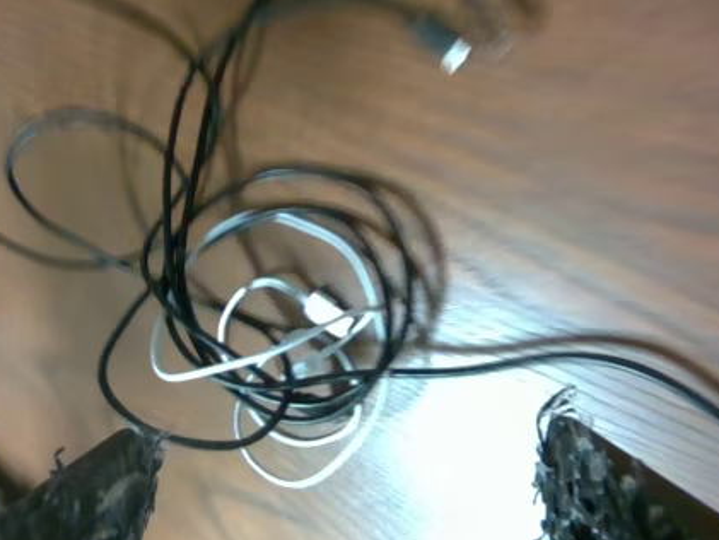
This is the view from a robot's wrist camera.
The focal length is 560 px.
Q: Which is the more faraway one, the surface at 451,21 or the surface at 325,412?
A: the surface at 325,412
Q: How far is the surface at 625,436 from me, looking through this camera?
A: around 229 mm
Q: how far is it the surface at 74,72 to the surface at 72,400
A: around 272 mm
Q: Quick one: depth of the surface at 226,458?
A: around 368 mm
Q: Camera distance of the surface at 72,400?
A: around 466 mm
